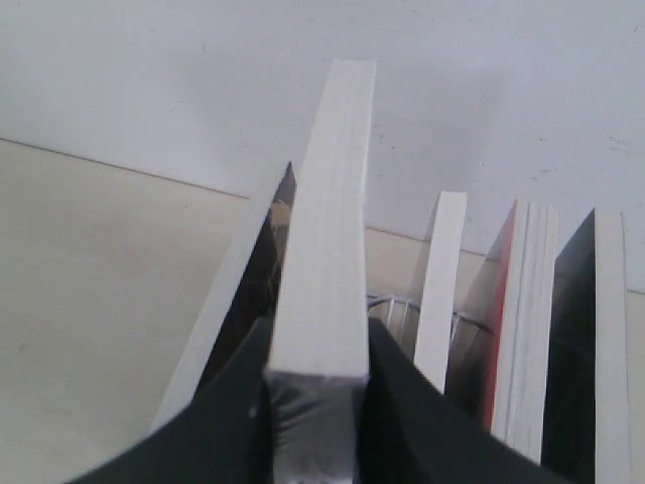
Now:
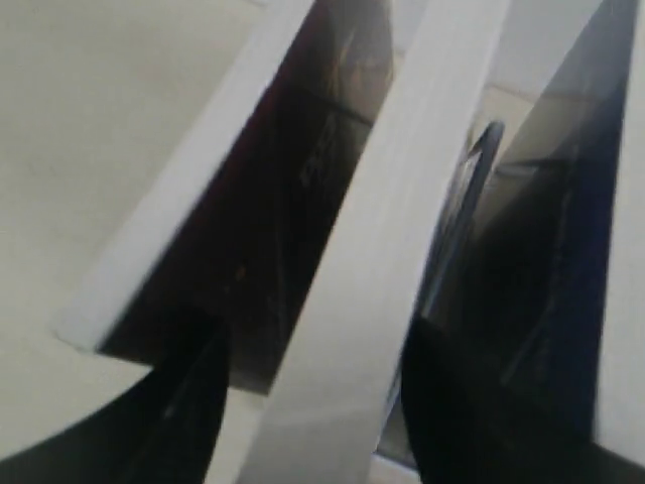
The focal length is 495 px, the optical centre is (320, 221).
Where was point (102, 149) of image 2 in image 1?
[86, 329]
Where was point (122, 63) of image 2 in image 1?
[99, 254]
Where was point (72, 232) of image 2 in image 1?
[63, 406]
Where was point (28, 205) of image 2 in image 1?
[24, 387]
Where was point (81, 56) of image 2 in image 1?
[64, 254]
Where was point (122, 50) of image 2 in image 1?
[99, 244]
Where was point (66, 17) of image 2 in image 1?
[50, 223]
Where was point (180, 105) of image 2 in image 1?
[150, 283]
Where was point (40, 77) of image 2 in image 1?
[31, 275]
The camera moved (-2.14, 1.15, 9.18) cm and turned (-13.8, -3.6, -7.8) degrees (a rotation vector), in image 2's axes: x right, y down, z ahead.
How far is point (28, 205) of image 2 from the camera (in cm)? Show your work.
Same point in image 1: (24, 387)
Lens distortion: small
With the camera's turn undone = (24, 387) rotated by (13.8, 3.6, 7.8) degrees = (65, 223)
Disparity in x = 65 − 28 = 37 px
Pixels from centre = 65 − 320 = -255 px
Depth = (focal length × move right − pixels from centre × move ahead) / disparity = (495 × (-2.14) − (-255) × 9.18) / 37 = (-1059.3 − (-2340.9)) / 37 = 1281.6 / 37 = 34.6 cm
